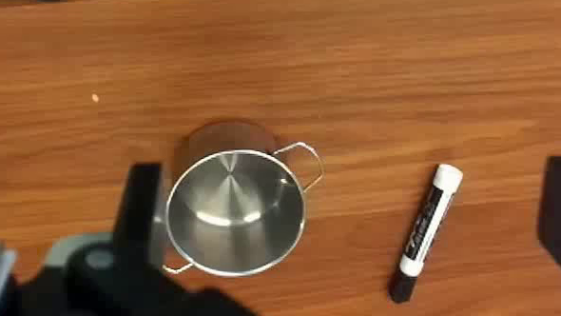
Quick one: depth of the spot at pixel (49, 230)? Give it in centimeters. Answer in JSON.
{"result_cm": 54}
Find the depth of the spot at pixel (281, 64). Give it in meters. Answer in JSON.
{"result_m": 0.51}
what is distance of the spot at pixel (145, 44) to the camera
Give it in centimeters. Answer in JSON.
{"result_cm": 49}
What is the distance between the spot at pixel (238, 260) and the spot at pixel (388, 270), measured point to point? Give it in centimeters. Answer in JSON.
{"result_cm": 15}
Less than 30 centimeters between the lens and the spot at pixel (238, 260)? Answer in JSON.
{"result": false}
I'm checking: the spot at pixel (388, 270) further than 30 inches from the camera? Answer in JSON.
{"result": false}
